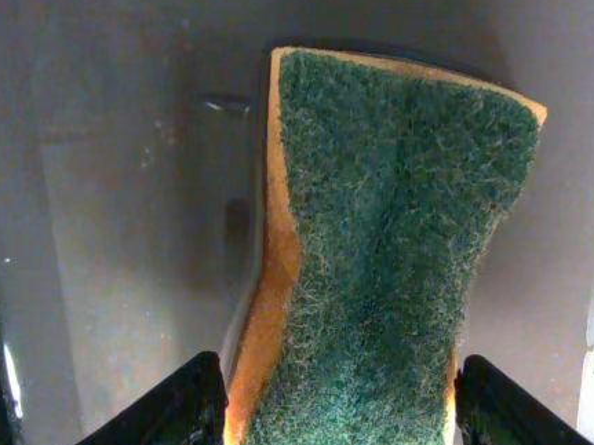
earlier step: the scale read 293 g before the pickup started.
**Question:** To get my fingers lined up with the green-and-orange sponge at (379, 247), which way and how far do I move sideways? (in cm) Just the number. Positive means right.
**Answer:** 0.9

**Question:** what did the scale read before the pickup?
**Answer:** 293 g

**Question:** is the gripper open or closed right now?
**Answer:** it's open, with its two fingers well apart.

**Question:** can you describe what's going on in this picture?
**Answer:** a green and orange scrubbing sponge is seen close up, over a dark grey, slightly shiny surface. two black gripper fingers show at the bottom corners, one on either side of it. there are a few small specks and light reflections on the surface.

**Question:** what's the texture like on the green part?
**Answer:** it looks rough and fibrous, like a scouring pad.

